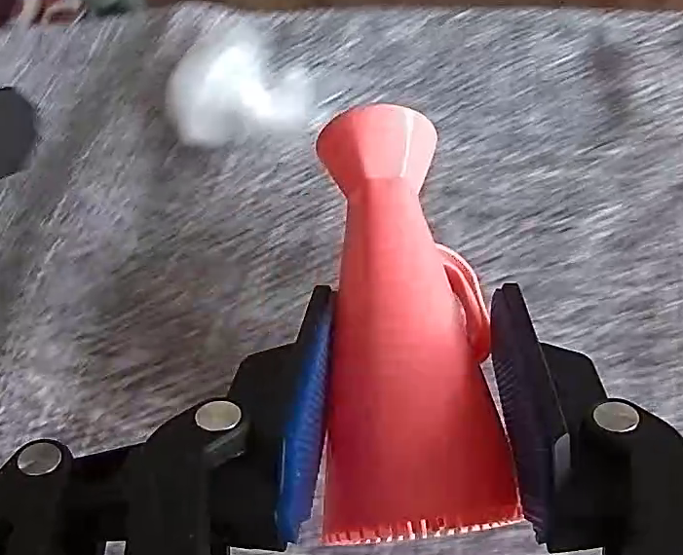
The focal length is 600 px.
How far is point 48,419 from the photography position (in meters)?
0.165

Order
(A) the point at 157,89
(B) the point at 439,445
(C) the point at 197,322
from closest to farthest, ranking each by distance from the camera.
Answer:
1. (B) the point at 439,445
2. (C) the point at 197,322
3. (A) the point at 157,89

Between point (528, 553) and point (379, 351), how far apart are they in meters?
0.068

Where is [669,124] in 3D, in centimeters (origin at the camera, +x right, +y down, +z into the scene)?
(10.4, -4.6, 16.6)

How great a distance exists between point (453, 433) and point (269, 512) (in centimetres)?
3.4

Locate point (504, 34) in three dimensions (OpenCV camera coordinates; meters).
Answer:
(0.058, -0.087, 0.198)

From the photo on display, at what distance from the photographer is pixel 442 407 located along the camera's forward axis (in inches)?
3.73

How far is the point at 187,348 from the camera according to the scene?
17.0 centimetres

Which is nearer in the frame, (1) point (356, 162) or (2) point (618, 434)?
(2) point (618, 434)

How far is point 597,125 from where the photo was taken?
0.564 feet

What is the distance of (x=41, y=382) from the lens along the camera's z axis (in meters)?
0.170

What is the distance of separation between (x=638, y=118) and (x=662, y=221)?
39mm

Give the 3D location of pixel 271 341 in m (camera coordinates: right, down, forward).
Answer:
(-0.019, 0.018, 0.166)

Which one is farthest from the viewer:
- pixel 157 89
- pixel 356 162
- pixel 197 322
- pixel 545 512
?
pixel 157 89

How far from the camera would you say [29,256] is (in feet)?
0.657

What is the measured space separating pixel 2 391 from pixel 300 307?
104mm

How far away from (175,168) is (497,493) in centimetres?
15.7

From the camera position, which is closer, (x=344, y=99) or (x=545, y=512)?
(x=545, y=512)

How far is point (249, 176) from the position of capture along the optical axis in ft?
0.635

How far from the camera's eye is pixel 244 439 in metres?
0.082

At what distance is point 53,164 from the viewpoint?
219mm
